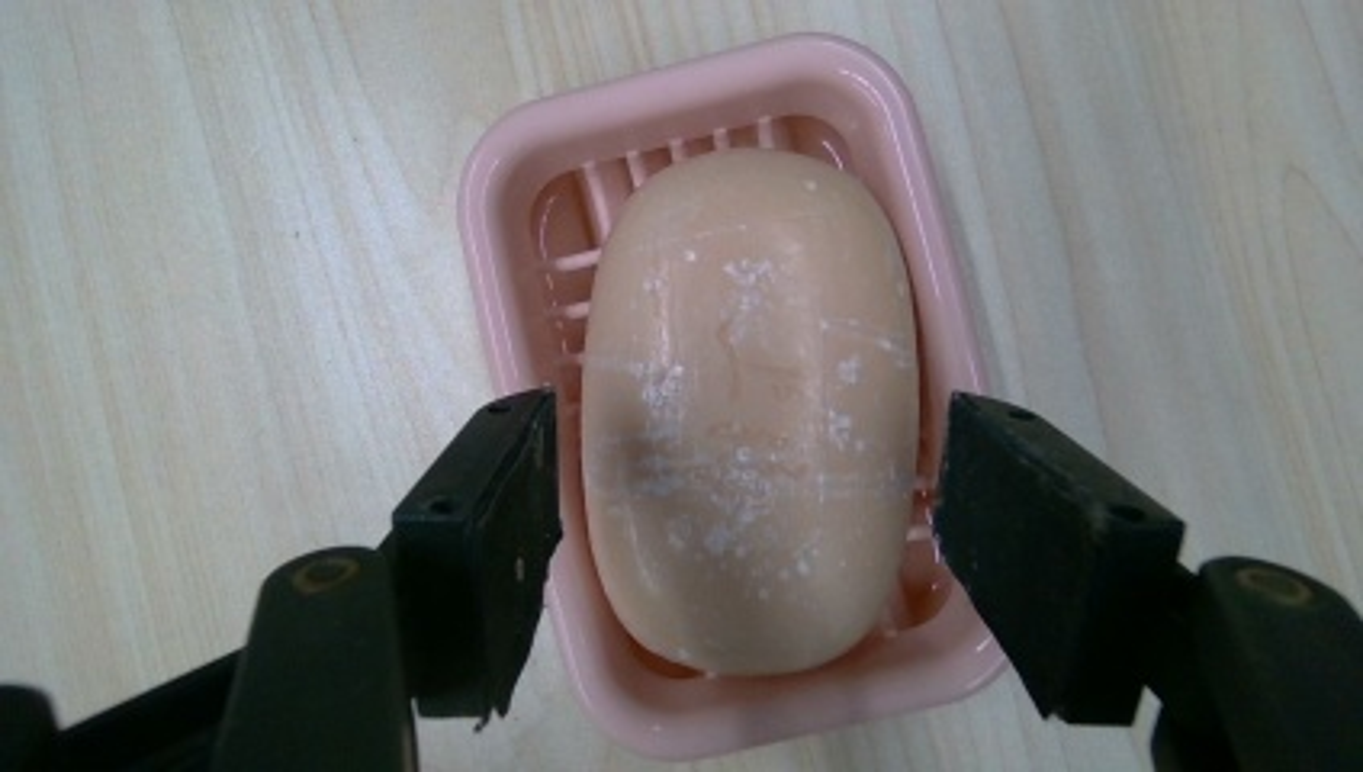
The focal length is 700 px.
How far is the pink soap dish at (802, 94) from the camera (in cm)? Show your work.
True size ≈ 12.1 cm
Edges: (663, 71), (825, 727)
Apparent size = sqrt((825 - 663)^2 + (727 - 71)^2) = 676 px
Distance from the camera = focal length * true size / apparent size = 700 * 12.1 / 676 = 12.5 cm
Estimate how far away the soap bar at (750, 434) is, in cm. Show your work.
True size ≈ 8.9 cm
Edges: (750, 152), (750, 673)
Apparent size = 673 - 152 = 521 px
Distance from the camera = focal length * true size / apparent size = 700 * 8.9 / 521 = 12.0 cm
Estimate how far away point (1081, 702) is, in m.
0.070
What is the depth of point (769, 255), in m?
0.113
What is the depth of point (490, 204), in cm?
12.7
